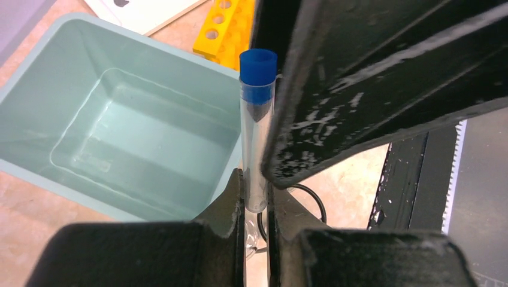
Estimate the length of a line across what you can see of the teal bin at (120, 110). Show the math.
Actual size ≈ 21.3 cm
Edges: (89, 207), (152, 39)
Size in the image = √((152 − 89)² + (207 − 39)²) = 179 px
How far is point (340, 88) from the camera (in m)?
0.063
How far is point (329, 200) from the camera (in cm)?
43.4
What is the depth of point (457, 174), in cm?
45.6
